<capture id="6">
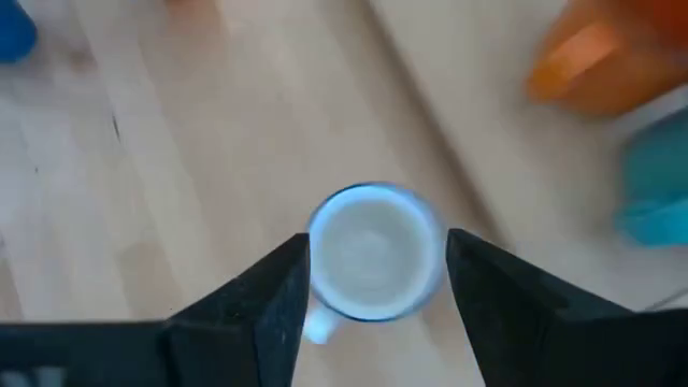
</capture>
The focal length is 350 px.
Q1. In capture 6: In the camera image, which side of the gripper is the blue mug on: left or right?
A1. right

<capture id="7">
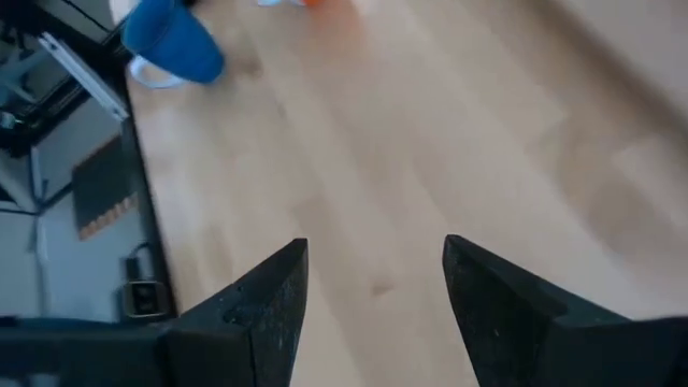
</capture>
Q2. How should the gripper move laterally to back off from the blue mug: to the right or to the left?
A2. right

